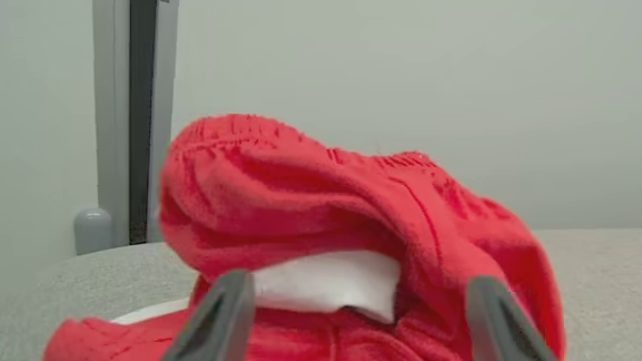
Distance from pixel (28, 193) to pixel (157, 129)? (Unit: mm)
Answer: It comes to 147 millimetres.
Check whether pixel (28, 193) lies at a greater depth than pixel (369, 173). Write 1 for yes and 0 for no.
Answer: 1
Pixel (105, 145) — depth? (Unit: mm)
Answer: Looks like 608 millimetres.
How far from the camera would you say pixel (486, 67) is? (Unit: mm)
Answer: About 739 millimetres.
